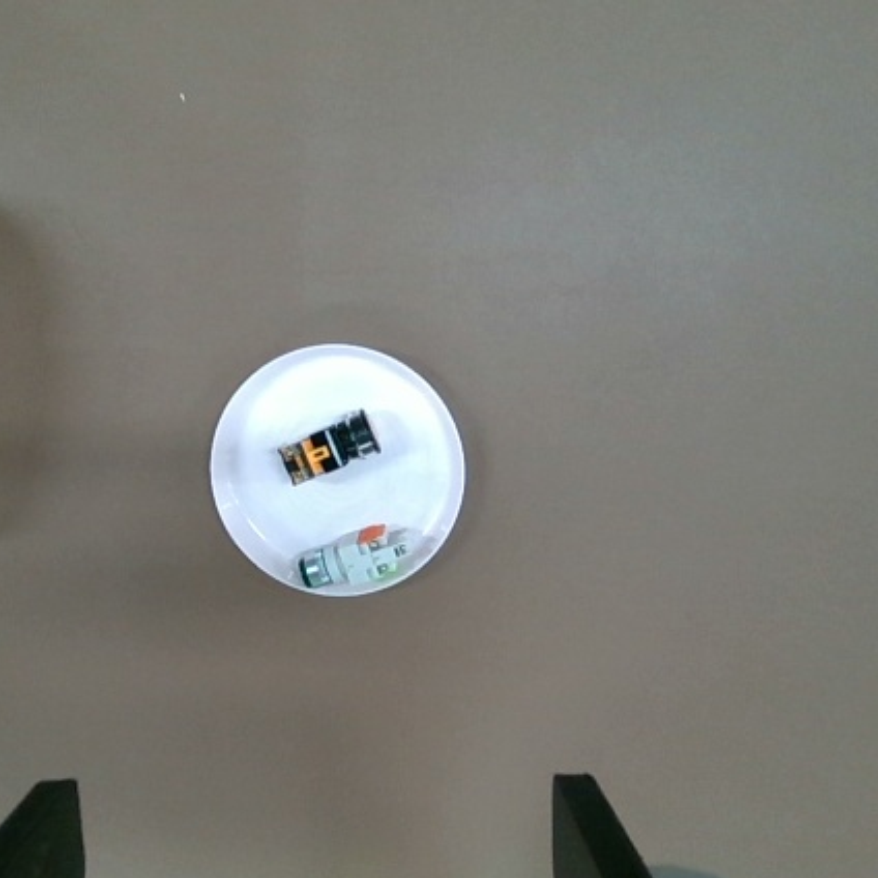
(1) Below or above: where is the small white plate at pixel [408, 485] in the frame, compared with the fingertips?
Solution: above
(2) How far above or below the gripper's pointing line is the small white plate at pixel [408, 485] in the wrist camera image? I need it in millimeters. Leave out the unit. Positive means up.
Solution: 21
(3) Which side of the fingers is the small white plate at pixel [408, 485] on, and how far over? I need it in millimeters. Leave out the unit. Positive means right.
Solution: 43
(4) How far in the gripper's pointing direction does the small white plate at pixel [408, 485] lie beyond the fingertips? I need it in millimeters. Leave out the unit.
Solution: 425
